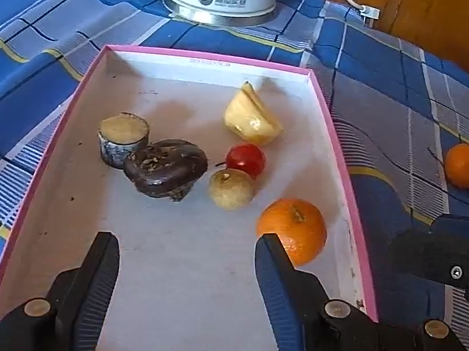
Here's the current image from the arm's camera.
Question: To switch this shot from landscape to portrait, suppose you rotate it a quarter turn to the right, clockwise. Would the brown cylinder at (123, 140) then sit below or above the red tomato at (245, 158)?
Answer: above

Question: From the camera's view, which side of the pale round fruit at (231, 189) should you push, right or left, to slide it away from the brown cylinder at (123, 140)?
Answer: left

